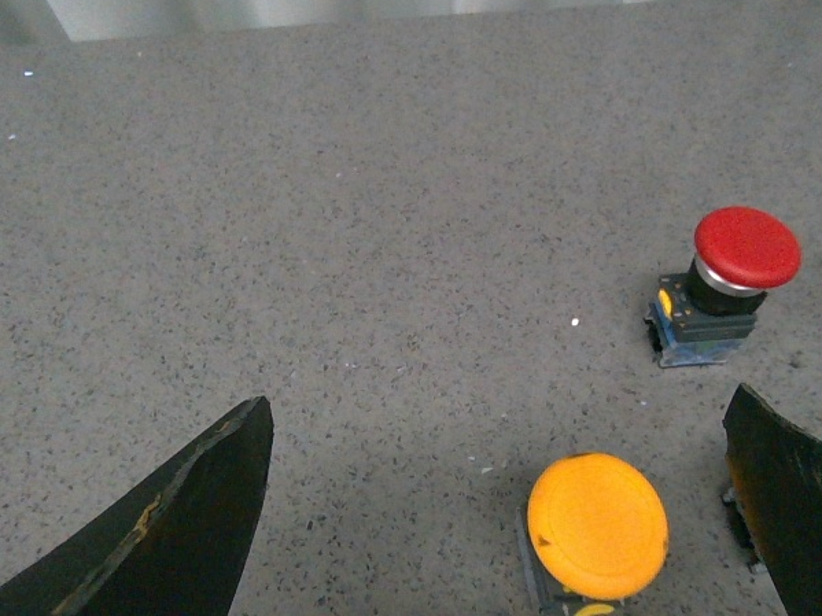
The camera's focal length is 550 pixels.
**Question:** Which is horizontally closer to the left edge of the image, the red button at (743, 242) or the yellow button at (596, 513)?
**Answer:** the yellow button

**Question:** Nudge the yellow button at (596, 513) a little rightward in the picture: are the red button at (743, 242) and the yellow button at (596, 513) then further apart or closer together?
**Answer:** closer together

